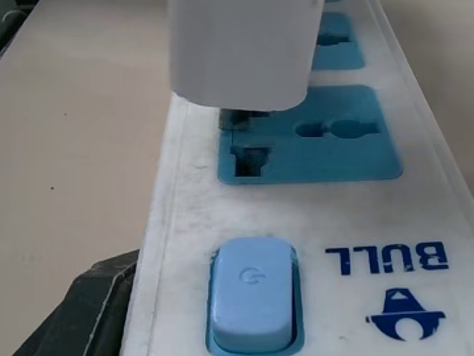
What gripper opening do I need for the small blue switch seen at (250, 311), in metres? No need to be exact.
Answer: 0.01
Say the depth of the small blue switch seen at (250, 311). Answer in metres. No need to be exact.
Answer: 0.07
